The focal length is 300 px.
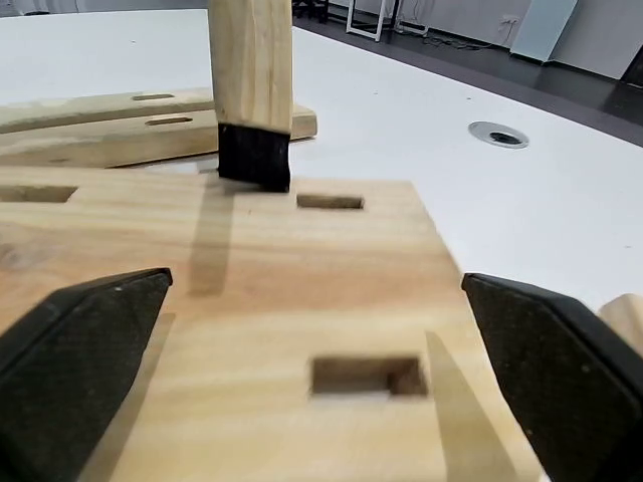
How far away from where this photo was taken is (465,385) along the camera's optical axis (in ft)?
0.318

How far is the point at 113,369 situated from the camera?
0.071 m

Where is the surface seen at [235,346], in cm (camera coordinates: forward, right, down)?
(9.8, -2.7, 2.8)

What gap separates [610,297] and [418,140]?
0.599ft

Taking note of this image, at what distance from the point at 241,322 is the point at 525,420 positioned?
0.272 feet

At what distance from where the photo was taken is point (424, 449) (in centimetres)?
8.6

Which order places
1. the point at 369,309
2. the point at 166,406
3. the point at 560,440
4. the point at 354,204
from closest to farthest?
the point at 560,440
the point at 166,406
the point at 369,309
the point at 354,204

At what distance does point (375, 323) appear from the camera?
0.354 feet

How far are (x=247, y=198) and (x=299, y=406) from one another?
0.111m

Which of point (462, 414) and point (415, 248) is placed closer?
point (462, 414)

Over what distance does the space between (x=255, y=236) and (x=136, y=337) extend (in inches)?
2.80

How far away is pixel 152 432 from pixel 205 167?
6.69 inches

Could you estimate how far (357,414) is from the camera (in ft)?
0.276

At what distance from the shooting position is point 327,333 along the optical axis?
10.3 cm

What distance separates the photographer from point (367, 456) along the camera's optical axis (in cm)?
7.8

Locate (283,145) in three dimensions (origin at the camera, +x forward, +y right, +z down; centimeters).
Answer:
(15.6, -1.8, -5.8)

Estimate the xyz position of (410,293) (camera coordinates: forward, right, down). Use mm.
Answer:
(121, 36, 14)

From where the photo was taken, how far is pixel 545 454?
0.065 meters

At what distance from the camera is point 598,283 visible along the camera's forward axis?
162 mm

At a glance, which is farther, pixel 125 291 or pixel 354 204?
pixel 354 204

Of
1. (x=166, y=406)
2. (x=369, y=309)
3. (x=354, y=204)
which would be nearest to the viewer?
(x=166, y=406)

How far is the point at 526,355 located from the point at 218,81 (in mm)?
154
